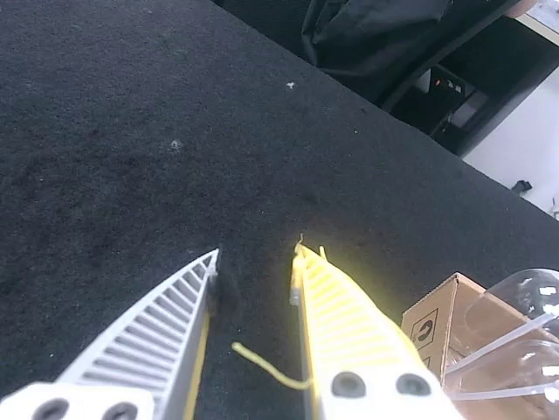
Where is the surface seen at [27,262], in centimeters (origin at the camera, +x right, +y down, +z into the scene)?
(-14.1, 3.3, 23.1)

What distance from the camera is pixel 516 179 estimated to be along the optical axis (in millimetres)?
1684

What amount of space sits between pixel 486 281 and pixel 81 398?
367 millimetres

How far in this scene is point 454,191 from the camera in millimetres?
434

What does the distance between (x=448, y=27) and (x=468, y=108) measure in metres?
1.087

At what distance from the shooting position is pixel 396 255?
34.0cm

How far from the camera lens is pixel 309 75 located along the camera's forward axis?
0.502m

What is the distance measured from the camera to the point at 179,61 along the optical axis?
0.419 metres

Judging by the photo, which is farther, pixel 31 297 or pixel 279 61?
pixel 279 61

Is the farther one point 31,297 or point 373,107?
point 373,107

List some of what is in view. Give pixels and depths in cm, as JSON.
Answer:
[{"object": "black table", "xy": [132, 131], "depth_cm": 32.7}]

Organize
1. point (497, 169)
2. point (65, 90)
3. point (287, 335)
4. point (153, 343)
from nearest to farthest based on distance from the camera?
point (153, 343) < point (287, 335) < point (65, 90) < point (497, 169)

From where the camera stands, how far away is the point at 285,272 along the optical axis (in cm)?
29.1

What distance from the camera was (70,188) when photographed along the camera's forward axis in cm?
27.2

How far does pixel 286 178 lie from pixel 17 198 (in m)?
0.203

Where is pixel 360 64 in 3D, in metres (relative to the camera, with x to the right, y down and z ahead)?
(0.143, -0.224, 0.629)

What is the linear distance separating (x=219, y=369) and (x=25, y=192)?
0.551 feet

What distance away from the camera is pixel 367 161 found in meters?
0.416
